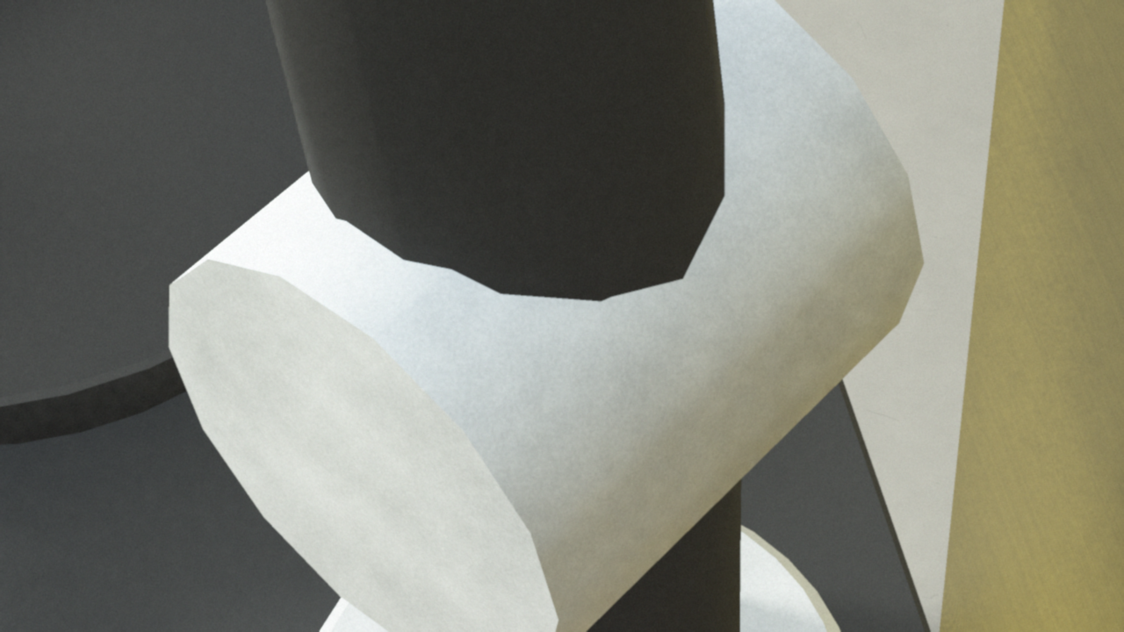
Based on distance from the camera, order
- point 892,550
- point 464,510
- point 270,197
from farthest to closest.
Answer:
1. point 270,197
2. point 892,550
3. point 464,510

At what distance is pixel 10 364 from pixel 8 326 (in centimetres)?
1.4

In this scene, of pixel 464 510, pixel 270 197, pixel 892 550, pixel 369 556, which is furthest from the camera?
pixel 270 197

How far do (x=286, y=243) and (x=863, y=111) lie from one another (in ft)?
0.366

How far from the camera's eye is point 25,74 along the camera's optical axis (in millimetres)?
849

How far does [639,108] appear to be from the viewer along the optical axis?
19.10 inches

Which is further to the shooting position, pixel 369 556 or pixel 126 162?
pixel 126 162

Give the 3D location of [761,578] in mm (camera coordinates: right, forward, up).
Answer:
(47, 687, -62)

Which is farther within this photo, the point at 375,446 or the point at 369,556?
the point at 369,556

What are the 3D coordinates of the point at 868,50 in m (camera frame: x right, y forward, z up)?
(0.219, 2.081, 0.190)

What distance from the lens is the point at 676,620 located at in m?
0.590

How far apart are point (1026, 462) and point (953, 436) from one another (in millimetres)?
424

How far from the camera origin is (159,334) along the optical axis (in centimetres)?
78.3

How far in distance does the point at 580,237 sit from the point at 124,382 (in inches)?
10.23

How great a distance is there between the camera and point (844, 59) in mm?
2077

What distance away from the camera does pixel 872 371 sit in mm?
1893

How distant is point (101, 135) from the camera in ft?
2.730

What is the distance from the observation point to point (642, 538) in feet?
1.715

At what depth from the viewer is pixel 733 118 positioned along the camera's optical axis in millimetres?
530

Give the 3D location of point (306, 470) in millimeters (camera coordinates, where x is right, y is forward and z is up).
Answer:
(-48, 549, -29)

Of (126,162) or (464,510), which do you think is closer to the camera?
(464,510)

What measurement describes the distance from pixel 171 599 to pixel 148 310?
0.093 m

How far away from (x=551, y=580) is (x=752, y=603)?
7.20 inches
